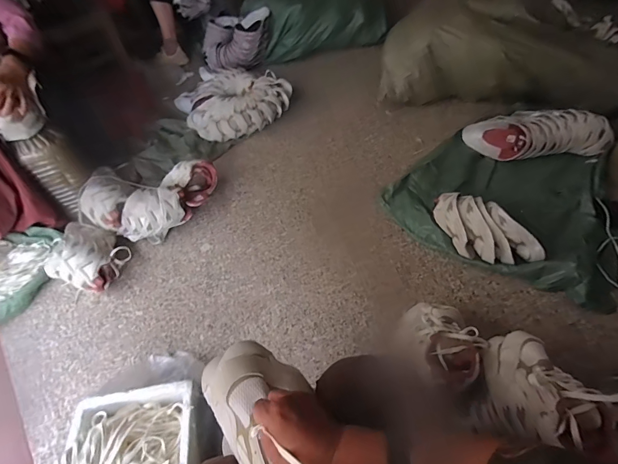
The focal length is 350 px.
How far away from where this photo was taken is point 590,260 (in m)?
0.98

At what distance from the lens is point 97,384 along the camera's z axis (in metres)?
0.96

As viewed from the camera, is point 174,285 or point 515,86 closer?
point 174,285

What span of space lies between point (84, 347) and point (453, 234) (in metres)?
1.14

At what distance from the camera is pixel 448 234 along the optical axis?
1074 millimetres

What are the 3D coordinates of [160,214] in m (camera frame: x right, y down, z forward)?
(-0.484, -0.056, 1.142)

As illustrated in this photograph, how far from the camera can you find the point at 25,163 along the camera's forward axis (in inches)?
44.26

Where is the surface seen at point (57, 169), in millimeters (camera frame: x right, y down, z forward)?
(-844, -210, 1179)

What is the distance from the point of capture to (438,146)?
138.5 cm

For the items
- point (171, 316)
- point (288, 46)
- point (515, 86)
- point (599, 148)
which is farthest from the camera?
point (288, 46)

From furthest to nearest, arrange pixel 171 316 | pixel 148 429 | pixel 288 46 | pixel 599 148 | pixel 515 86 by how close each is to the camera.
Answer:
pixel 288 46, pixel 515 86, pixel 599 148, pixel 171 316, pixel 148 429

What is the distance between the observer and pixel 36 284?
44.44 inches

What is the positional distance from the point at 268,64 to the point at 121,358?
1.64 m

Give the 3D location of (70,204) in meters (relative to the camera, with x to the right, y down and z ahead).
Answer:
(-0.865, -0.100, 1.274)

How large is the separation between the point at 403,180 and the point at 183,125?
1.00 m

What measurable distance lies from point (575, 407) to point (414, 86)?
125.4 centimetres

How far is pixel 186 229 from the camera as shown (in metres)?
1.25

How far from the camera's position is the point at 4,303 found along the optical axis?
1097 millimetres

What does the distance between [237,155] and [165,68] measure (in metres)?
0.88

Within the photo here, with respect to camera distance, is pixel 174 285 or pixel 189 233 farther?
pixel 189 233

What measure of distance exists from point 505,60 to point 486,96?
0.14 meters

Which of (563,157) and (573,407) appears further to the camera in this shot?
(563,157)

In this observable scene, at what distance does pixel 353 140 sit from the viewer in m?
1.46
